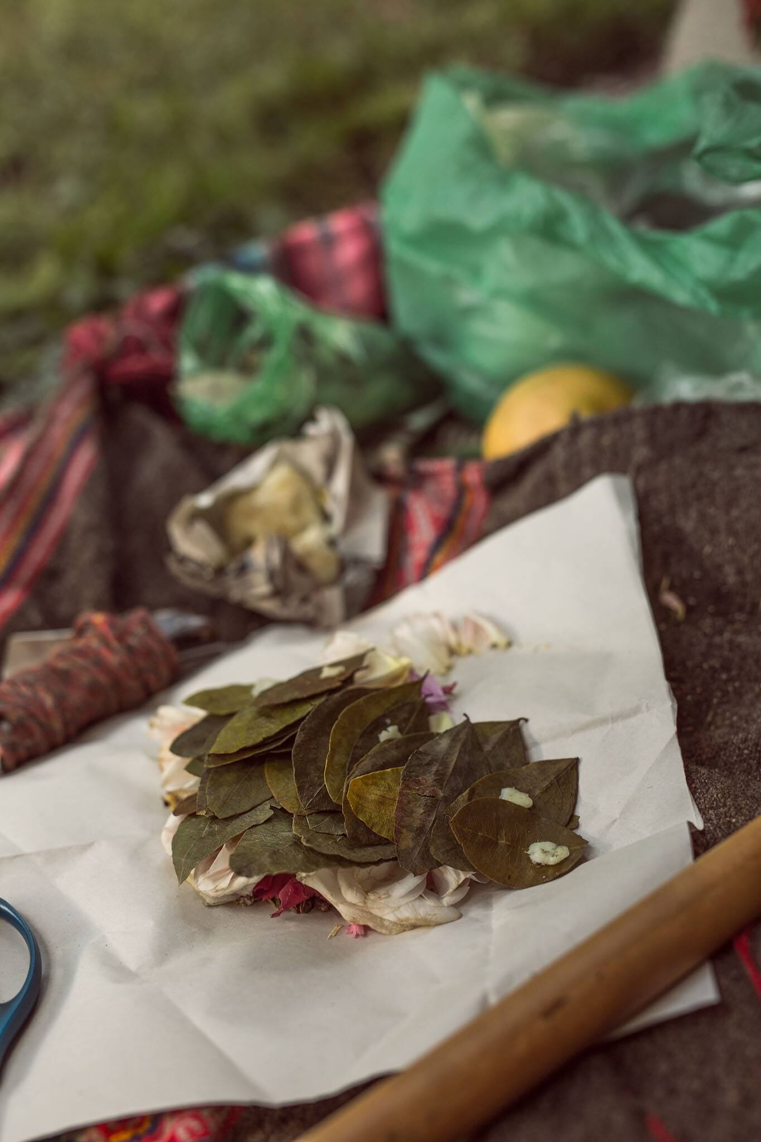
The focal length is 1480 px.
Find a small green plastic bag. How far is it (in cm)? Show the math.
Position in the image: (284, 363)
Endpoints: (179, 347), (437, 386)
Size in pixels = sqrt((437 - 179)**2 + (386 - 347)**2) = 261 px
Physical size ~ 12.9 cm
Distance = focal length * physical size / size in pixels = 1480 * 12.9 / 261 = 73.1 cm
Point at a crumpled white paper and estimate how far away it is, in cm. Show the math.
Position in the image: (274, 554)
Endpoints: (187, 584), (379, 485)
Size in pixels = sqrt((379 - 187)**2 + (584 - 485)**2) = 216 px
Physical size ~ 9.2 cm
Distance = focal length * physical size / size in pixels = 1480 * 9.2 / 216 = 63.0 cm
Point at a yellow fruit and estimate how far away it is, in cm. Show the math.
Position in the image: (549, 406)
Endpoints: (484, 434), (616, 377)
Size in pixels = sqrt((616 - 484)**2 + (434 - 377)**2) = 144 px
Physical size ~ 6.5 cm
Distance = focal length * physical size / size in pixels = 1480 * 6.5 / 144 = 66.8 cm
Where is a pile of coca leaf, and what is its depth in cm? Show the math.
Position in the image: (370, 785)
Endpoints: (171, 750), (572, 812)
Size in pixels = sqrt((572 - 171)**2 + (812 - 750)**2) = 406 px
Physical size ~ 12.7 cm
Distance = focal length * physical size / size in pixels = 1480 * 12.7 / 406 = 46.3 cm
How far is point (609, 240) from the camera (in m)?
0.628
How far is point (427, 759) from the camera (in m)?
0.466
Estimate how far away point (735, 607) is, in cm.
53.2
